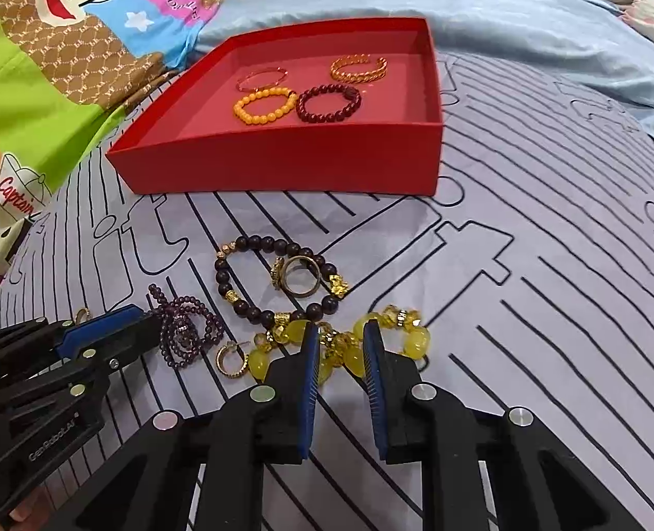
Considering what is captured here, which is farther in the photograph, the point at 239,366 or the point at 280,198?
the point at 280,198

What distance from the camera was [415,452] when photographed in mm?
66

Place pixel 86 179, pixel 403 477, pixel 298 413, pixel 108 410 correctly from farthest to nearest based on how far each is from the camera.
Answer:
1. pixel 86 179
2. pixel 108 410
3. pixel 403 477
4. pixel 298 413

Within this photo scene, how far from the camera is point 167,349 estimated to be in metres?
0.154

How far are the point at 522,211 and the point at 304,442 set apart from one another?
16.8cm

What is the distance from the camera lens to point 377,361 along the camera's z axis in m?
0.094

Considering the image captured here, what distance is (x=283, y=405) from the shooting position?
7.8 centimetres

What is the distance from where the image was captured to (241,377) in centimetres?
14.2

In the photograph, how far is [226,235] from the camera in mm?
189

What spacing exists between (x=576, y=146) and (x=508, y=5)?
41.5 centimetres

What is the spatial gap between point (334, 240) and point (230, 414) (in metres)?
0.117

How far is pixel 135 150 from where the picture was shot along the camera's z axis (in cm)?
18.4

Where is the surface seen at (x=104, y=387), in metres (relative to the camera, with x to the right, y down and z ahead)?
(-0.095, 0.052, 0.104)

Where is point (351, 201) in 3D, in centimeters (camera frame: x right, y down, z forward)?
(1.4, -3.8, 18.6)

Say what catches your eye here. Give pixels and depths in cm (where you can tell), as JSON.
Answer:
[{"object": "gold ring", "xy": [305, 279]}, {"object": "red tray", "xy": [287, 163], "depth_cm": 17.6}, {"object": "yellow bead bracelet", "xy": [413, 341]}, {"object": "dark bead bracelet", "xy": [256, 279]}]

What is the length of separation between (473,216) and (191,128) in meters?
0.267

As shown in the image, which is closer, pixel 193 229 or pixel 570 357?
pixel 570 357

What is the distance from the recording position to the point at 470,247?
15.5cm
